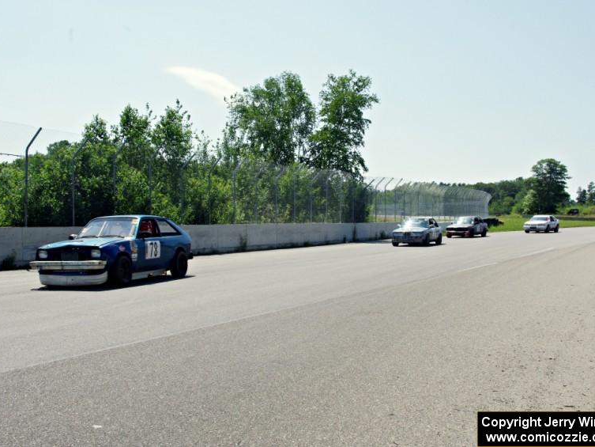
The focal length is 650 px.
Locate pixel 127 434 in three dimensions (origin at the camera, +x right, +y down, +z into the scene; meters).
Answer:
(-1.07, 1.33, 4.10)

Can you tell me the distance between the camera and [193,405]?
4.73 meters

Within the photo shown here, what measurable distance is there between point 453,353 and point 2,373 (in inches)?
170

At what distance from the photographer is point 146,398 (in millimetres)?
4897

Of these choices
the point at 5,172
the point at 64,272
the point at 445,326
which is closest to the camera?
the point at 445,326

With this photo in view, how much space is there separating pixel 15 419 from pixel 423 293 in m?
8.77

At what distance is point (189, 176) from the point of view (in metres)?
25.6

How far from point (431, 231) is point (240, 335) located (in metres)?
25.9

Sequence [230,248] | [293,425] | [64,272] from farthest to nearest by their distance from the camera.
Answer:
[230,248]
[64,272]
[293,425]

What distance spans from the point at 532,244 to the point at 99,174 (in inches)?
824

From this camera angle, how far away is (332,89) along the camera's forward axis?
58.5m

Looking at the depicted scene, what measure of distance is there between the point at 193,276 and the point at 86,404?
420 inches

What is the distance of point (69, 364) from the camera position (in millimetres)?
6046

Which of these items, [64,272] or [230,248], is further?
[230,248]

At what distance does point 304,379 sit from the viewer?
18.2 ft

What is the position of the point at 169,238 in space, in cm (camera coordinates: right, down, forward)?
(-290, 34, 1468)

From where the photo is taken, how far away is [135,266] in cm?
1333

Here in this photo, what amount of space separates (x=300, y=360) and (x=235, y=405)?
63.2 inches

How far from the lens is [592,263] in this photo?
2001 cm

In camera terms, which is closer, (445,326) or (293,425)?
(293,425)

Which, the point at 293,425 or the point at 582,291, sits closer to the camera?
the point at 293,425

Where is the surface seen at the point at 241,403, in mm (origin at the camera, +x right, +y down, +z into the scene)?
(-415, 1327, 4811)

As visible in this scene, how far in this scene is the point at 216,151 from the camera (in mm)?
28184
